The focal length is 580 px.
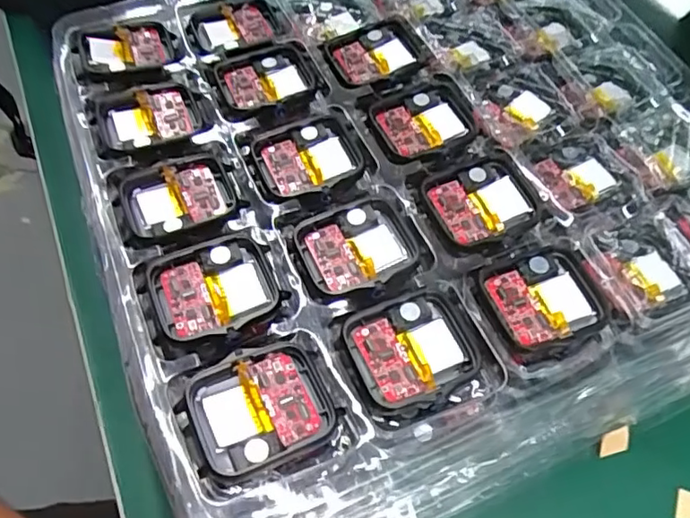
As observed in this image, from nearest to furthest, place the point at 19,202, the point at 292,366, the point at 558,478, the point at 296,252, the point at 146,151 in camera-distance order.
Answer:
the point at 292,366, the point at 296,252, the point at 146,151, the point at 558,478, the point at 19,202

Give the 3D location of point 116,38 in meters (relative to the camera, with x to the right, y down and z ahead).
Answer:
(-0.111, -0.107, 0.283)

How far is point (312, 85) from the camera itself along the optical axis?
265 millimetres

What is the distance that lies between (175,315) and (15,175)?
1.17 meters

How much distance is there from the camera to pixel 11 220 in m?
1.13

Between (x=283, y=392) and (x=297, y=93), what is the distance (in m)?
0.14

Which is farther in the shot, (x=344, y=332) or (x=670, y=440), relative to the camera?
(x=670, y=440)

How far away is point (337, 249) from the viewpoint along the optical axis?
0.728 ft

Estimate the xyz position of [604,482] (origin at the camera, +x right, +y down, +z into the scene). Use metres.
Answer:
(0.122, 0.105, 0.274)

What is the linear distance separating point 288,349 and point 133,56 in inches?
6.84

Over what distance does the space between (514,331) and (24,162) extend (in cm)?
125.7

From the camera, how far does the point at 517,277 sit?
22.0cm

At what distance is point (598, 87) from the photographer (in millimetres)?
310

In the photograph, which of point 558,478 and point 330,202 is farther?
point 558,478

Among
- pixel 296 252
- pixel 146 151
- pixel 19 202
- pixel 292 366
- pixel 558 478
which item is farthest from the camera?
pixel 19 202

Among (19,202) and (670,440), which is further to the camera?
(19,202)

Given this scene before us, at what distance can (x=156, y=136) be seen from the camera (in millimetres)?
253

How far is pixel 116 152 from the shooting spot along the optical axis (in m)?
0.24

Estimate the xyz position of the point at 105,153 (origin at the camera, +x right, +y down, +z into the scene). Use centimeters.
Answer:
(-10.0, -4.4, 24.4)

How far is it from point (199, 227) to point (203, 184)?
0.02m

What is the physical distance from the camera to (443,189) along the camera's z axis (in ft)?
0.78

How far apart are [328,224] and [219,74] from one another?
0.325 feet

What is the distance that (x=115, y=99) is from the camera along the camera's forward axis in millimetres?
261
